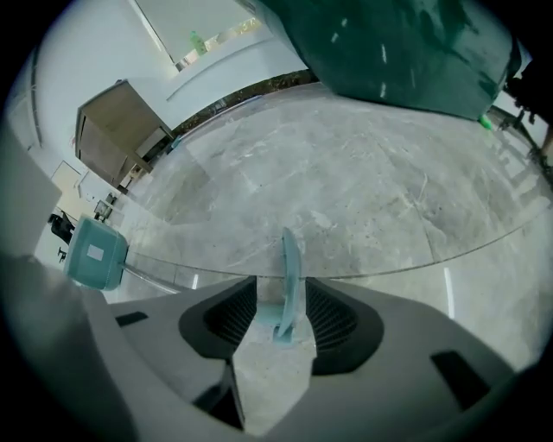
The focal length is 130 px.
[request] farther from camera: the surface at (223, 267) or the surface at (172, 208)?
[reply] The surface at (172, 208)
[request] How far are the surface at (229, 248) and the surface at (172, 208) from each other?
[reply] 27.0 centimeters
[request] Is the surface at (229, 248) nearer to the point the photo was taken from than the surface at (227, 179)? (yes/no)
[reply] Yes
[request] From the surface at (375, 124), how far is the surface at (223, 267)?
[reply] 46.3 centimeters
